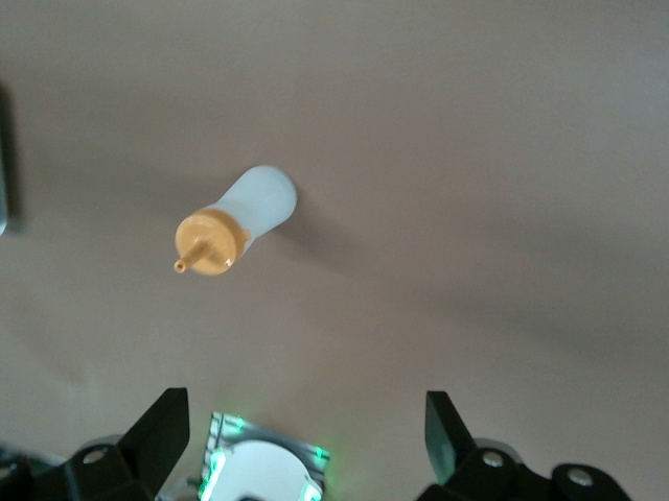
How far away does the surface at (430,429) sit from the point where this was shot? Maybe 14.1 centimeters.
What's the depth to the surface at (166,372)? About 61.4 centimeters from the camera.
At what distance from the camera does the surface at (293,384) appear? It's 58.0 centimeters away.
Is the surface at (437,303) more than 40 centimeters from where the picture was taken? yep
